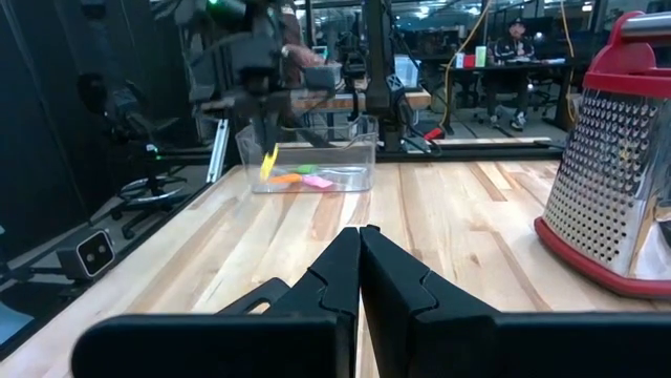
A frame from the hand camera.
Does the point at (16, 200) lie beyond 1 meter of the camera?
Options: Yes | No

Yes

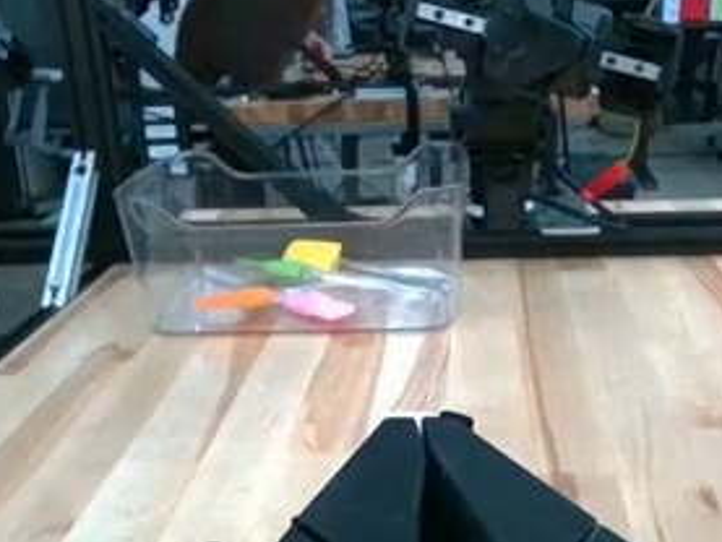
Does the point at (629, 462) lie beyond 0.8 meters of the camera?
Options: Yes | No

No

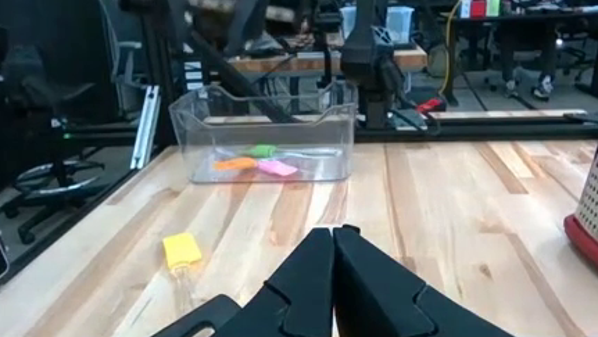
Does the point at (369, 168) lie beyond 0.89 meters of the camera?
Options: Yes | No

No

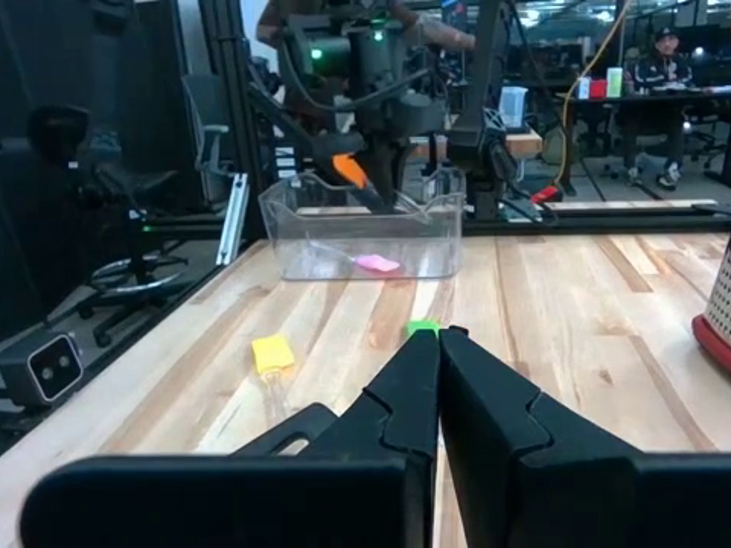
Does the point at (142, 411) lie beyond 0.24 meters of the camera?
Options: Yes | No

Yes

